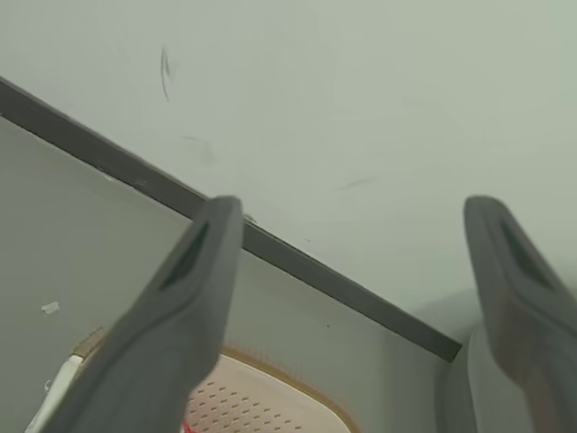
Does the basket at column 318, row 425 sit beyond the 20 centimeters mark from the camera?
yes
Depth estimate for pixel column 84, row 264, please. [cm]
61.7 centimeters
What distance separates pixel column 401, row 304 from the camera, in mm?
836 millimeters
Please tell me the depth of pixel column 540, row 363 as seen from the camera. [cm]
7.5 centimeters
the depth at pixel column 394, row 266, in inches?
30.6 inches
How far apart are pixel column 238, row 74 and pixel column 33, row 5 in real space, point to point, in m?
0.207 meters
